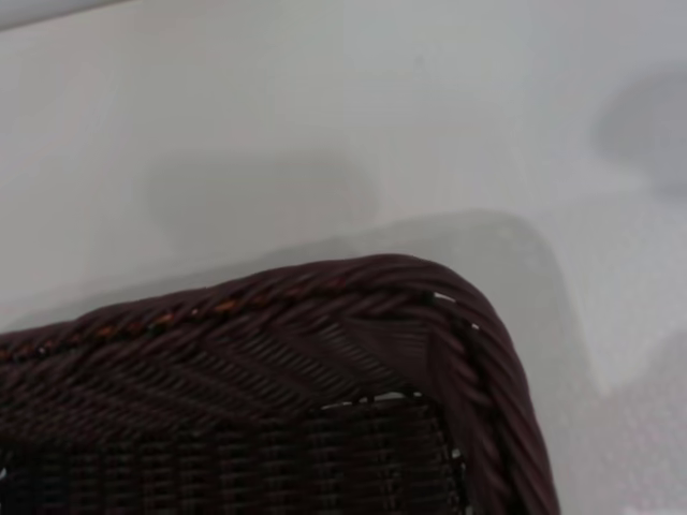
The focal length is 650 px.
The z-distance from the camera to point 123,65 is 39.1cm.
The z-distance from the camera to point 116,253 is 35.9cm.
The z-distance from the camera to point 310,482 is 27.6cm.
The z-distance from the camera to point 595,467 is 26.1cm.
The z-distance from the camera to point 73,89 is 39.8cm.
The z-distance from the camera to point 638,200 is 27.9cm.
